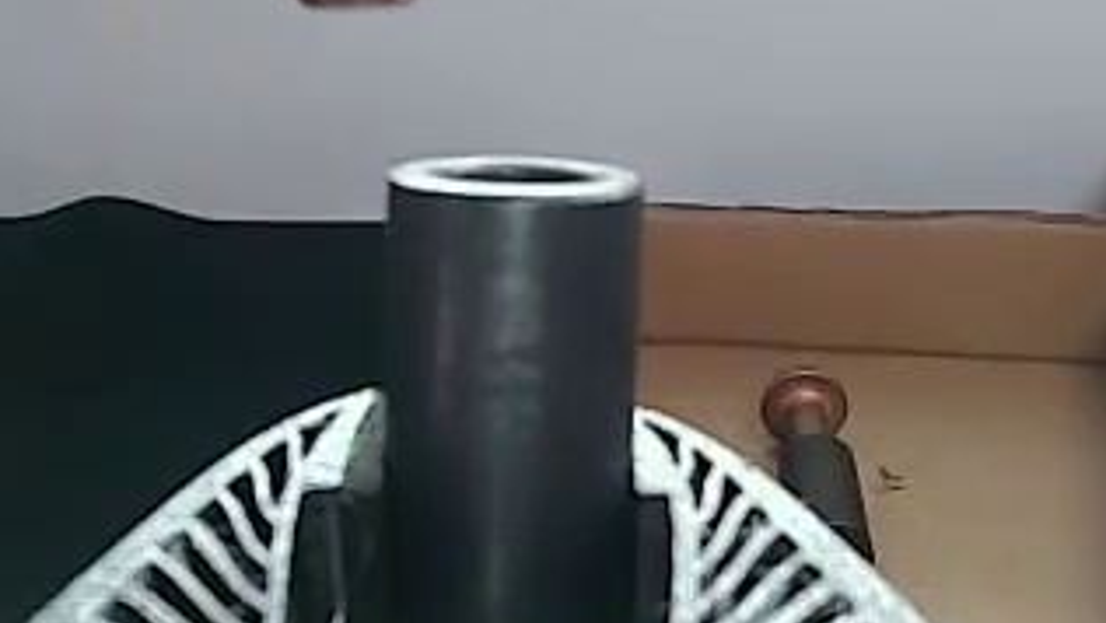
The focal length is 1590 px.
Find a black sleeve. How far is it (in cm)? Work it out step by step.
Location: (509, 320)
Opposite edges: (386, 420), (631, 420)
Size in the image = 631 - 386 = 245 px
Real size ~ 1.9 cm
Distance from the camera = focal length * real size / size in the image = 1590 * 1.9 / 245 = 12.3 cm
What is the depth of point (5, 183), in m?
0.584
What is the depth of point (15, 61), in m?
0.560
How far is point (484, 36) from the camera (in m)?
0.508
